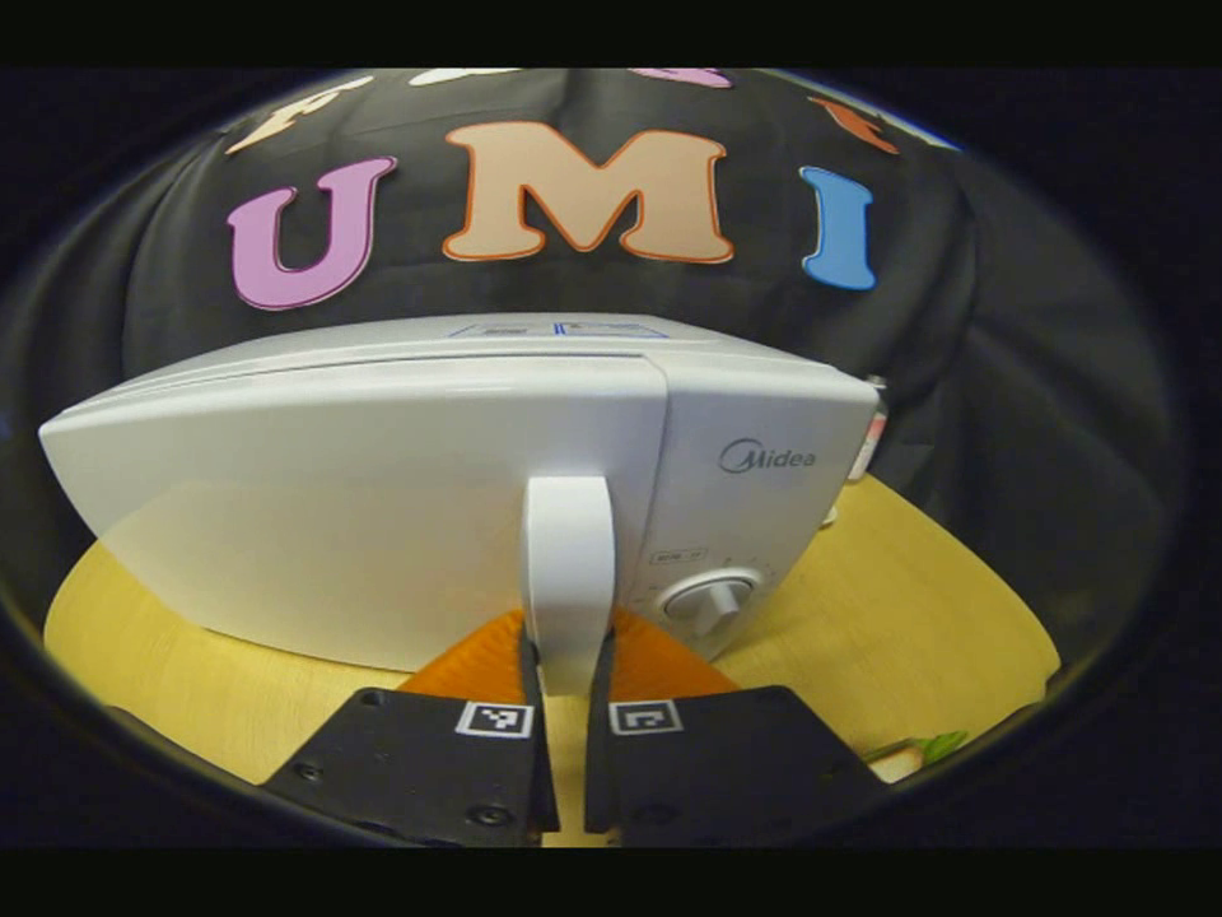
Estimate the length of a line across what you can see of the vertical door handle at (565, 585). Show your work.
True size ≈ 2.3 cm
Edges: (523, 585), (615, 585)
Size in the image = 615 - 523 = 92 px
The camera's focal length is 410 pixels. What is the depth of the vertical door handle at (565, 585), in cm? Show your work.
Depth = focal length × true size / size in the image = 410 × 2.3 / 92 = 10.2 cm
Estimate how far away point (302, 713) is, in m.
0.164
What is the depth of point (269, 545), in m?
0.125
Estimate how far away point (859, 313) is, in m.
0.458
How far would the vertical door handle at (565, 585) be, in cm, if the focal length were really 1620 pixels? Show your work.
Depth = focal length × true size / size in the image = 1620 × 2.3 / 92 = 40.5 cm
